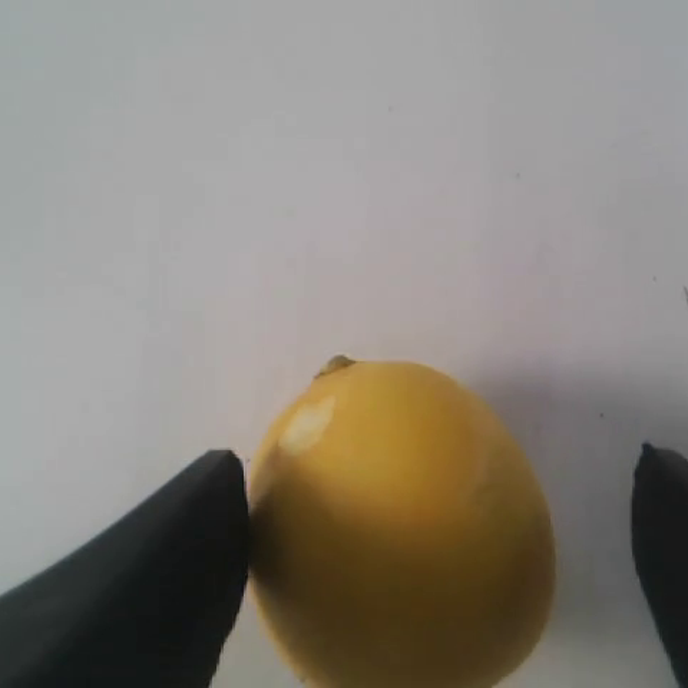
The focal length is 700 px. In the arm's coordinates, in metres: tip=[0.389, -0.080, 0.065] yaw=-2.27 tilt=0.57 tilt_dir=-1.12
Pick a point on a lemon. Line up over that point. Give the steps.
Lemon: pixel (407, 536)
Spot straight below the gripper: (442, 500)
Offset right in the picture ≈ -0.008 m
Offset up in the picture ≈ -0.004 m
Picture right, in the arm's axes = (cos(yaw), sin(yaw)) = (cos(-2.27), sin(-2.27)) = (-0.644, -0.765)
Picture up, in the arm's axes = (-sin(yaw), cos(yaw)) = (0.765, -0.644)
Move = offset right * picture right + offset up * picture up = -0.008 * (-0.644, -0.765) + (-0.004) * (0.765, -0.644) = (0.002, 0.009) m
Target = tip + move = (0.389, -0.080) + (0.002, 0.009) = (0.391, -0.071) m
Distance to move = sqrt(0.002^2 + 0.009^2) = 0.009 m
Lined up before the move (within 0.02 m)? 0.009 < 0.02, so yes
